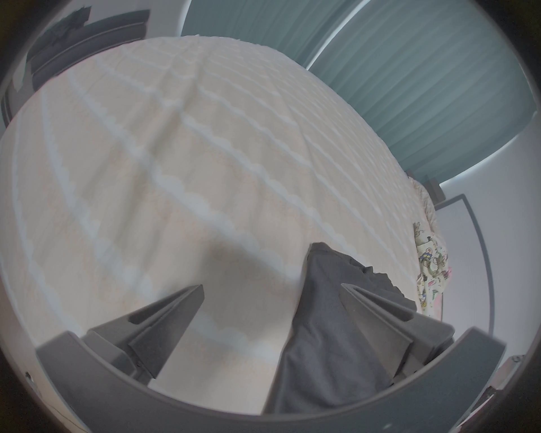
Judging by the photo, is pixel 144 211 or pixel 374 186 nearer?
pixel 144 211

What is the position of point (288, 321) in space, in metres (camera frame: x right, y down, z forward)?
(0.017, 0.098, 0.118)

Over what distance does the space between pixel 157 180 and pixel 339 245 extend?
0.219 meters

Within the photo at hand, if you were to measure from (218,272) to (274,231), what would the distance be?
6.6cm

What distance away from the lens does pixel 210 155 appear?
0.140 meters

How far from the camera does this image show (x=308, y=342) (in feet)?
0.352

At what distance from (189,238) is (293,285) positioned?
0.104m

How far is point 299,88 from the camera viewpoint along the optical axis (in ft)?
1.230

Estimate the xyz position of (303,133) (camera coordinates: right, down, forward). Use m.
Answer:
(0.063, -0.157, 0.248)

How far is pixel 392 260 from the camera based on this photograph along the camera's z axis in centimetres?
26.0

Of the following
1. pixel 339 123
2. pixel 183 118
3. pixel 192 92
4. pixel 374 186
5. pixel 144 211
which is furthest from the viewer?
pixel 339 123

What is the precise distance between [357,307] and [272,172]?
0.513ft

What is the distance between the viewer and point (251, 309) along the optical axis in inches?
4.27

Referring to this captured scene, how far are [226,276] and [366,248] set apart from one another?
0.744 feet

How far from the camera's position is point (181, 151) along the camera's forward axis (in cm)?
12.6

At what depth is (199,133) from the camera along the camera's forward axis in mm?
142

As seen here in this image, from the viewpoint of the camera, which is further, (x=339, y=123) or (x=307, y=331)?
(x=339, y=123)

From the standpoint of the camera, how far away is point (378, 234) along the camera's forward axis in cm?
25.8

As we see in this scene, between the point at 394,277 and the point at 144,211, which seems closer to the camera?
the point at 144,211

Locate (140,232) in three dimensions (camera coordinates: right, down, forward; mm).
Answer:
(-98, 12, 88)

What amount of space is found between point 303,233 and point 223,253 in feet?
0.295

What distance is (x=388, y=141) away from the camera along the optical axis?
3.521 feet

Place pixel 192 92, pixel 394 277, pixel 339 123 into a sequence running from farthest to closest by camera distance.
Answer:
pixel 339 123
pixel 394 277
pixel 192 92
